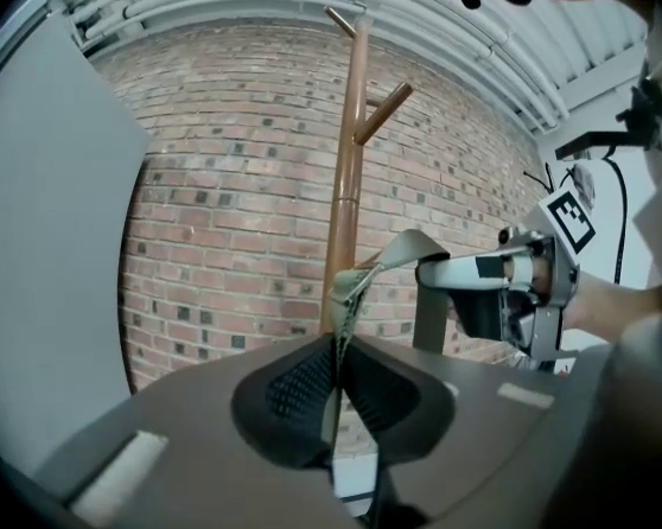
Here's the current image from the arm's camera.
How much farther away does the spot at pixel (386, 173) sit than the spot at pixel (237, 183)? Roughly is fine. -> Roughly 0.08 m
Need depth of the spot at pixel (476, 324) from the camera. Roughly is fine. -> Roughly 0.15 m
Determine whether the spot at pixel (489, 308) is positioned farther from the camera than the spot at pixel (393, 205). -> No
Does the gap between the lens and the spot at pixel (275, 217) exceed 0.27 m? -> Yes
